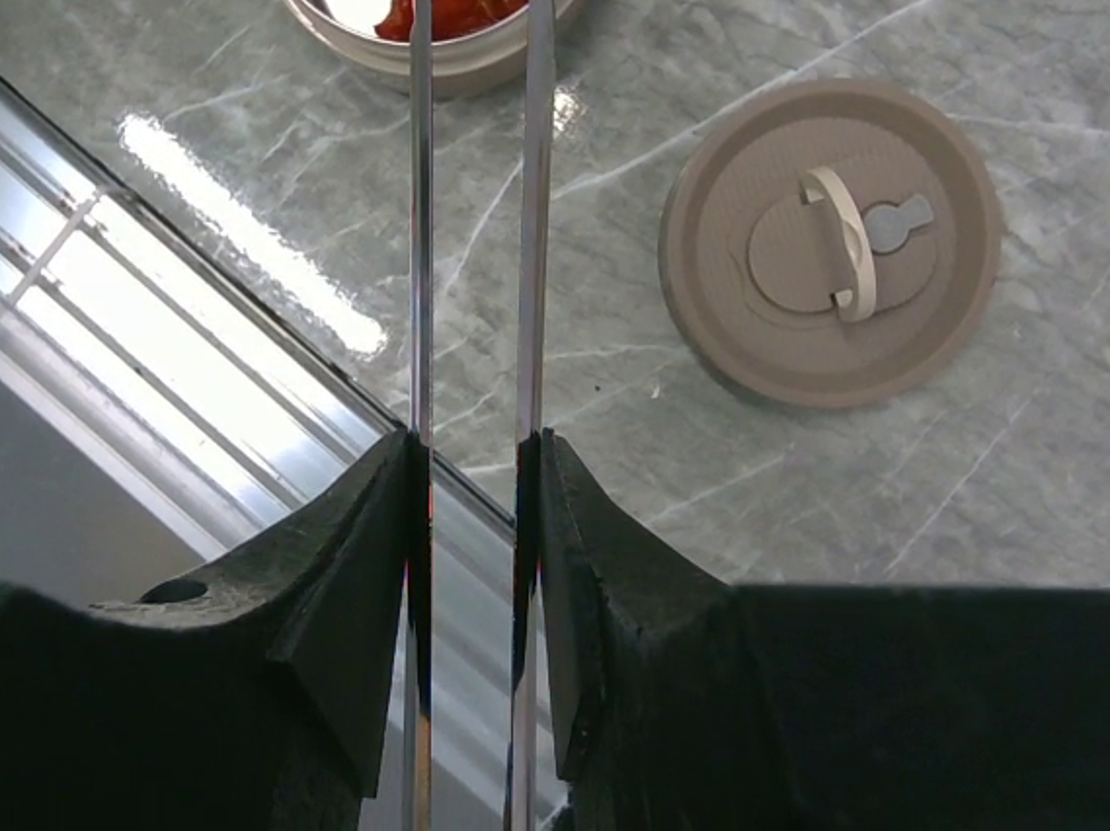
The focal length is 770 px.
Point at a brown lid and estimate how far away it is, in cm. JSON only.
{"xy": [857, 176], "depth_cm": 26.7}
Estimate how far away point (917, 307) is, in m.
0.27
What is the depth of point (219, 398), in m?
0.30
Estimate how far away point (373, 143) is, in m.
0.29
